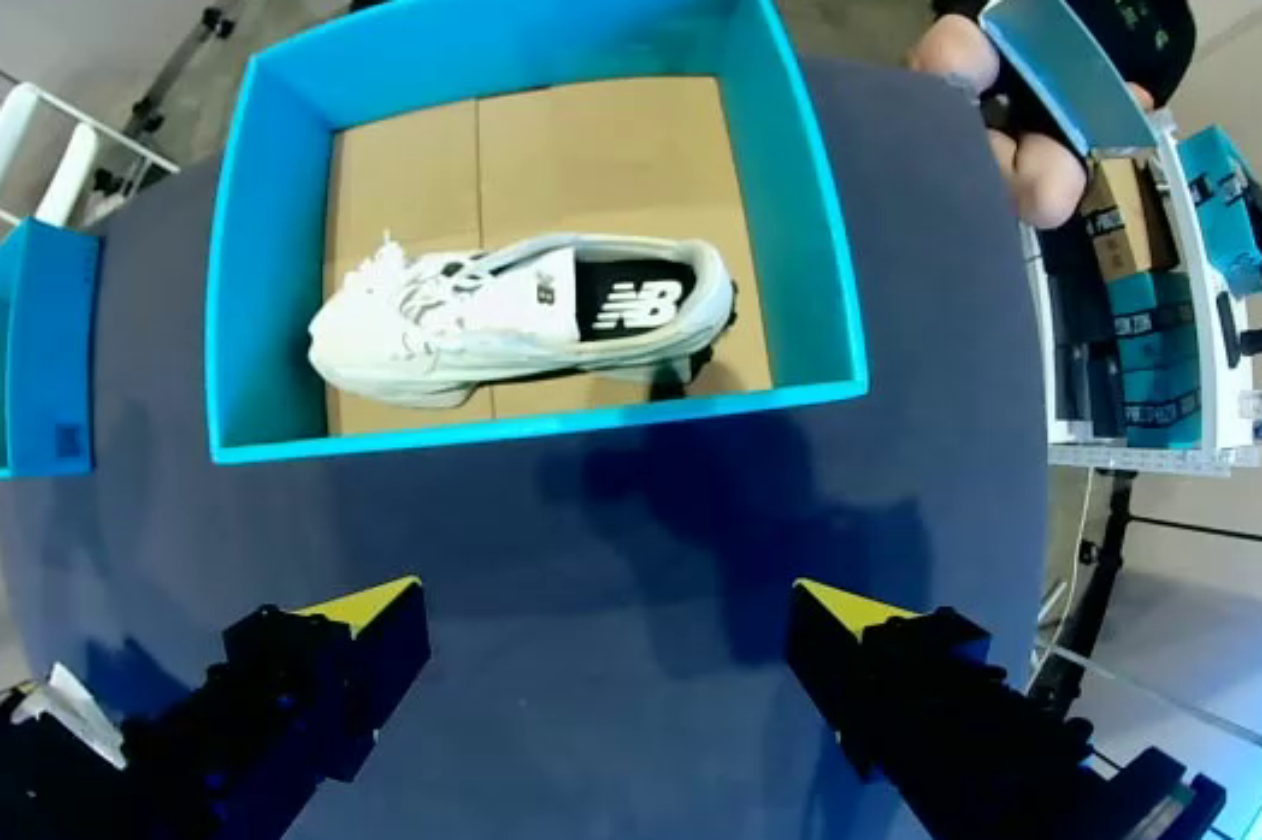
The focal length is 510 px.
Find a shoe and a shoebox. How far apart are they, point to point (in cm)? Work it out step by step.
Shoe: at (417, 330), depth ≈ 28.5 cm
Shoebox: at (497, 42), depth ≈ 30.6 cm
Difference across the image ≈ 23.3 cm
Depth difference = 30.6 − 28.5 = 2.1 cm
Total distance = √(difference across the image² + depth difference²) = √(23.3² + 2.1²) = 23.4 cm
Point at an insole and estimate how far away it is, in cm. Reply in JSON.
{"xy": [627, 299], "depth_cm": 32.8}
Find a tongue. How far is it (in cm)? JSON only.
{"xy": [531, 299], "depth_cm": 26.9}
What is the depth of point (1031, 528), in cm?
37.1
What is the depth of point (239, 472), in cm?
37.5
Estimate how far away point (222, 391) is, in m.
0.242
